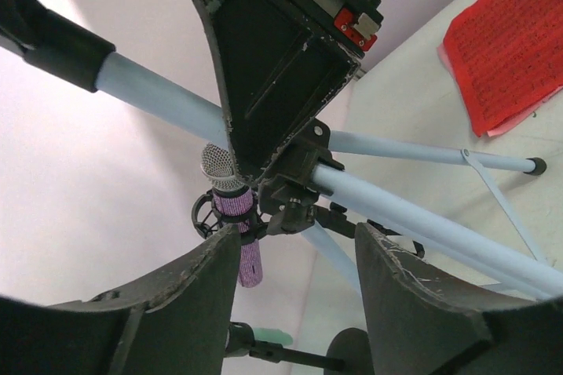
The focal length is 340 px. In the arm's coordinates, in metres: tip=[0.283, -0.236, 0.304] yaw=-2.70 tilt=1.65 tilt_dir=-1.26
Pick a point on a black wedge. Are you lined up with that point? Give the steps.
Black wedge: at (277, 78)
Going straight down, the gripper lands: right of the image
Gap right in the image ≈ 0.042 m (measured parallel to the ground, though from here the point appears left of the landing spot)
Gap up in the image ≈ 0.038 m
Image right, in the arm's axes = (cos(yaw), sin(yaw)) = (cos(-2.70), sin(-2.70)) = (-0.904, -0.427)
Image up, in the arm's axes = (-sin(yaw), cos(yaw)) = (0.427, -0.904)
Move = gap right * image right + gap up * image up = 0.042 * (-0.904, -0.427) + 0.038 * (0.427, -0.904) = (-0.022, -0.052) m
Target = tip + move = (0.283, -0.236) + (-0.022, -0.052) = (0.261, -0.288) m
Distance to move = sqrt((-0.022)^2 + (-0.052)^2) = 0.056 m
Lined up (within 0.02 m)? 0.056 >= 0.02, so no
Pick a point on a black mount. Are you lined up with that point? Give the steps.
Black mount: at (201, 221)
Going straight down, the gripper lands: right of the image
Gap right in the image ≈ -0.213 m
Gap up in the image ≈ 0.172 m
Image right, in the arm's axes = (cos(yaw), sin(yaw)) = (cos(-2.70), sin(-2.70)) = (-0.904, -0.427)
Image up, in the arm's axes = (-sin(yaw), cos(yaw)) = (0.427, -0.904)
Move = gap right * image right + gap up * image up = -0.213 * (-0.904, -0.427) + 0.172 * (0.427, -0.904) = (0.266, -0.065) m
Target = tip + move = (0.283, -0.236) + (0.266, -0.065) = (0.549, -0.301) m
Distance to move = sqrt(0.266^2 + (-0.065)^2) = 0.274 m
Lined up (within 0.02 m)? 0.274 >= 0.02, so no
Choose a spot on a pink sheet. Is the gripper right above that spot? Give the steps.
Pink sheet: at (502, 127)
Going straight down, the gripper lands: right of the image
Gap right in the image ≈ 0.040 m (measured parallel to the ground, though from here the point appears left of the landing spot)
Gap up in the image ≈ 0.279 m
Image right, in the arm's axes = (cos(yaw), sin(yaw)) = (cos(-2.70), sin(-2.70)) = (-0.904, -0.427)
Image up, in the arm's axes = (-sin(yaw), cos(yaw)) = (0.427, -0.904)
Move = gap right * image right + gap up * image up = 0.040 * (-0.904, -0.427) + 0.279 * (0.427, -0.904) = (0.083, -0.269) m
Target = tip + move = (0.283, -0.236) + (0.083, -0.269) = (0.366, -0.505) m
Distance to move = sqrt(0.083^2 + (-0.269)^2) = 0.282 m
Lined up (within 0.02 m)? 0.282 >= 0.02, so no
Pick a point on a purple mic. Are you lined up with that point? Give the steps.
Purple mic: at (234, 204)
Going straight down, the gripper lands: right of the image
Gap right in the image ≈ -0.148 m
Gap up in the image ≈ 0.154 m
Image right, in the arm's axes = (cos(yaw), sin(yaw)) = (cos(-2.70), sin(-2.70)) = (-0.904, -0.427)
Image up, in the arm's axes = (-sin(yaw), cos(yaw)) = (0.427, -0.904)
Move = gap right * image right + gap up * image up = -0.148 * (-0.904, -0.427) + 0.154 * (0.427, -0.904) = (0.200, -0.076) m
Target = tip + move = (0.283, -0.236) + (0.200, -0.076) = (0.483, -0.312) m
Distance to move = sqrt(0.200^2 + (-0.076)^2) = 0.214 m
Lined up (within 0.02 m)? 0.214 >= 0.02, so no
